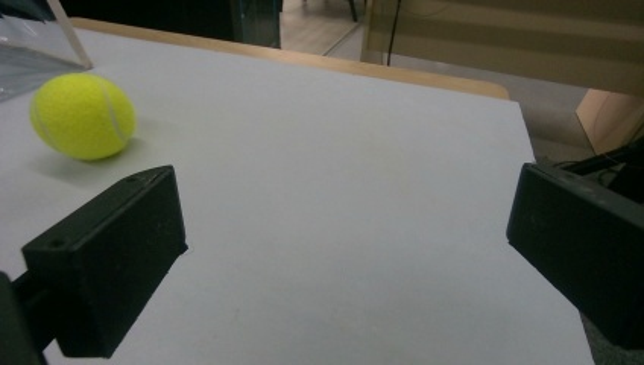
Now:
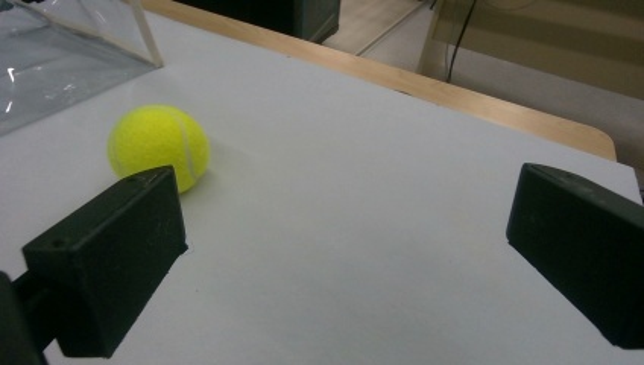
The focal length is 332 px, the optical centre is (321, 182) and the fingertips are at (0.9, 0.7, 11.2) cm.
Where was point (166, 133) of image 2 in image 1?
[87, 91]
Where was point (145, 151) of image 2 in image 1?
[67, 107]
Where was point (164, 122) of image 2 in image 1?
[85, 82]
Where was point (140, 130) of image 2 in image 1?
[60, 89]
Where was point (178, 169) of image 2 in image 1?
[103, 125]
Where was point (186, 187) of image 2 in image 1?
[116, 149]
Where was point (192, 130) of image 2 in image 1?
[114, 91]
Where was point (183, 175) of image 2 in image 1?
[108, 132]
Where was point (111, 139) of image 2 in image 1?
[32, 103]
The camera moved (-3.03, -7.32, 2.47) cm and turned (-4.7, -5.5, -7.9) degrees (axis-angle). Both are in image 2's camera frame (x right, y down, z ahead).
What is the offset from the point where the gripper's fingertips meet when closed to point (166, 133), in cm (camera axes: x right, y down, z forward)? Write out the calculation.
In image 1: (87, 91)
Lens distortion: small
With the camera's turn undone = (87, 91) rotated by (4.7, 5.5, 7.9) degrees = (142, 39)
Parallax in y = 39 - 133 = -94 px
Pixels from centre = 39 - 182 = -143 px
Depth = (focal length * move down - pixels from centre * move ahead) / parallax = (332 * (-7.32) - (-143) * 2.47) / (-94) = (-2430.24 - (-353.21)) / (-94) = -2077.03 / (-94) = 22.1 cm
Right of the camera = (x - centre x) * depth / focal length = (166 - 321) * 22.1 / 332 = -10.3 cm
Down from the camera = (y - centre y) * depth / focal length = (133 - 182) * 22.1 / 332 = -3.3 cm
Offset = (right, down, depth) - fingertips = (-10.3, -3.3, 22.1) - (0.9, 0.7, 11.2) = (-11.2, -4.0, 10.9) cm
Between the fingers? no
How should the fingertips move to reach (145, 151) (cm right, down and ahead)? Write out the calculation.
In image 1: (67, 107)
Lens distortion: small
With the camera's turn undone = (67, 107) rotated by (4.7, 5.5, 7.9) degrees = (122, 53)
Parallax in y = 53 - 151 = -98 px
Pixels from centre = 53 - 182 = -129 px
Depth = (focal length * move down - pixels from centre * move ahead) / parallax = (332 * (-7.32) - (-129) * 2.47) / (-98) = (-2430.24 - (-318.63)) / (-98) = -2111.61 / (-98) = 21.5 cm
Right of the camera = (x - centre x) * depth / focal length = (145 - 321) * 21.5 / 332 = -11.4 cm
Down from the camera = (y - centre y) * depth / focal length = (151 - 182) * 21.5 / 332 = -2.0 cm
Offset = (right, down, depth) - fingertips = (-11.4, -2.0, 21.5) - (0.9, 0.7, 11.2) = (-12.3, -2.7, 10.3) cm
Between the fingers? no
